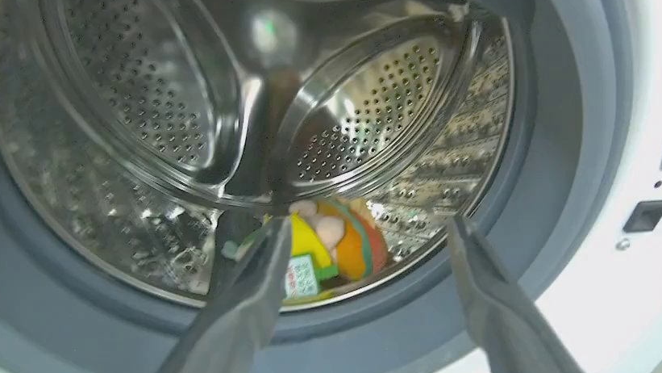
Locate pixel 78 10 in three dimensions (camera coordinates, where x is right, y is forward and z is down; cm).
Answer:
(-27.5, 46.6, -19.3)

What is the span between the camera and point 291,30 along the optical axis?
1.622ft

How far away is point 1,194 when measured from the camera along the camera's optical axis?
0.231 metres

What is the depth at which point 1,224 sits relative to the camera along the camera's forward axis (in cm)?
22.3

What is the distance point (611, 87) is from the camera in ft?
0.531

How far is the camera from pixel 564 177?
198 mm

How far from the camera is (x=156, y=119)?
1.787 ft

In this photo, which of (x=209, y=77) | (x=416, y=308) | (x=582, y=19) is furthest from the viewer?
(x=209, y=77)

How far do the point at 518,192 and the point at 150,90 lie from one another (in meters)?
0.463

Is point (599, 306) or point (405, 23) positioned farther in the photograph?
point (405, 23)

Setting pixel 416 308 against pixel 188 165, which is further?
pixel 188 165

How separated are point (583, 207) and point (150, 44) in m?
0.487

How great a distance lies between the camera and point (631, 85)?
164 millimetres

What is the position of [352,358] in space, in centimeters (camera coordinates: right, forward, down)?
(1.6, 28.5, 12.7)

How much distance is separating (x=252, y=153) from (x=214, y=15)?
189 mm

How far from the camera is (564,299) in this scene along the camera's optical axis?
0.824 ft

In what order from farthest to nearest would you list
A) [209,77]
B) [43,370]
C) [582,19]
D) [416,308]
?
[209,77] → [416,308] → [43,370] → [582,19]

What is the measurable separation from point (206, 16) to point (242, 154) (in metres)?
0.187

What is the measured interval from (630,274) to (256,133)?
0.469m

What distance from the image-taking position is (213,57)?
1.651ft

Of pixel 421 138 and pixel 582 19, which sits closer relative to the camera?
pixel 582 19

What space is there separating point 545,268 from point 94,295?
28.9cm

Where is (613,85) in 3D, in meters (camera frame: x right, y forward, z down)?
(0.124, 0.161, -0.045)
